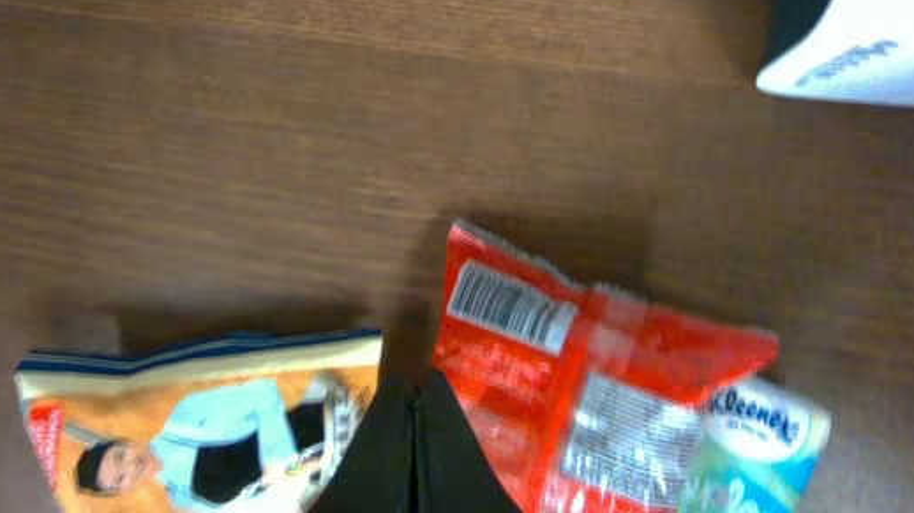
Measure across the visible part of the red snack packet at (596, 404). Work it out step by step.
Actual span ~ 9.5 cm
Edges: (435, 346), (699, 441)
Apparent span = sqrt((699 - 435)**2 + (441 - 346)**2) = 281 px
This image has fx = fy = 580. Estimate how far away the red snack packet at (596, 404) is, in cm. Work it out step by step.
Depth = focal length * actual span / apparent span = 580 * 9.5 / 281 = 19.6 cm
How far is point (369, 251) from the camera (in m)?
0.232
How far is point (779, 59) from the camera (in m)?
0.196
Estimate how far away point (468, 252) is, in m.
0.220
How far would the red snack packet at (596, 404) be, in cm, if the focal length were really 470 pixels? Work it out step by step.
Depth = focal length * actual span / apparent span = 470 * 9.5 / 281 = 15.9 cm
